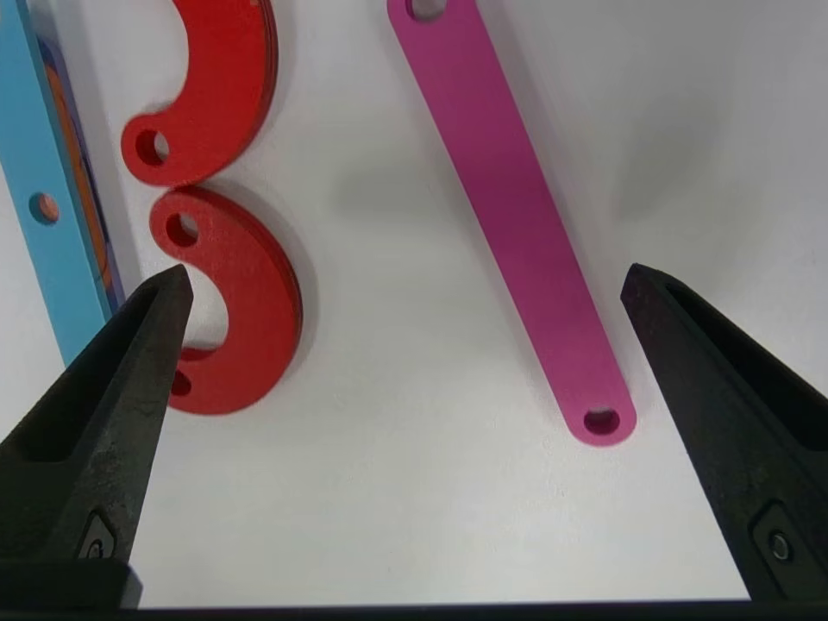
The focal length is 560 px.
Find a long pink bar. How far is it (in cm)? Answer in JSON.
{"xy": [445, 44], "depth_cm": 12.3}
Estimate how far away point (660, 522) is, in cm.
16.2
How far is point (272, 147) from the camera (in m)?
0.15
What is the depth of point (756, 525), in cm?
8.0
